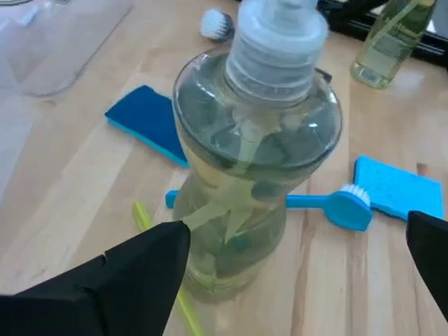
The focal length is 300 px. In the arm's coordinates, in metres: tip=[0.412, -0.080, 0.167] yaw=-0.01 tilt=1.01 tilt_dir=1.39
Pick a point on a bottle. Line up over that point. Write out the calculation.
Bottle: pixel (257, 159)
Where the gripper would land: (227, 316)
Offset right in the image ≈ -0.018 m, after correcting for the viewing angle (in raw pixels, the point is right of the landing spot)
Offset up in the image ≈ 0.013 m
Image right, in the arm's axes = (cos(yaw), sin(yaw)) = (cos(-0.01), sin(-0.01)) = (1.000, -0.010)
Image up, in the arm's axes = (-sin(yaw), cos(yaw)) = (0.010, 1.000)
Move = offset right · image right + offset up · image up = -0.018 · (1.000, -0.010) + 0.013 · (0.010, 1.000) = (-0.018, 0.013) m
Target = tip + move = (0.412, -0.080) + (-0.018, 0.013) = (0.394, -0.067) m
Distance to move = √((-0.018)² + 0.013²) = 0.022 m
Already lined up (within 0.02 m)? 0.022 ≥ 0.02, so no
